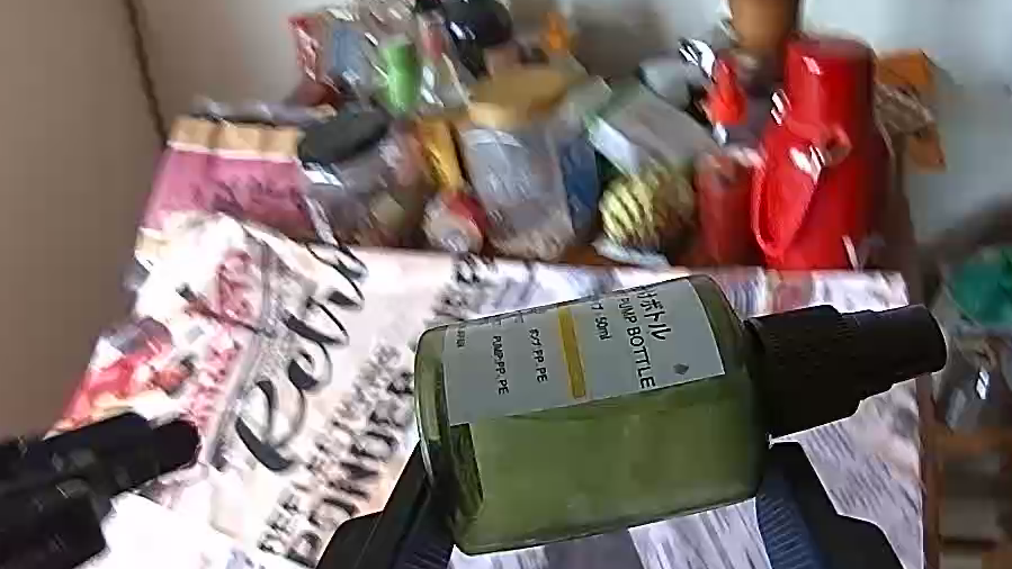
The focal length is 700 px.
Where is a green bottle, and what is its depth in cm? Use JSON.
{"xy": [611, 409], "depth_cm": 10.2}
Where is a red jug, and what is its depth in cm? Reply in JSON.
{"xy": [818, 187], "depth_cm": 46.1}
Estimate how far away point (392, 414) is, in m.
0.51
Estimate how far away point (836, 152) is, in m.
0.45
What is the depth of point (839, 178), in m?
0.46
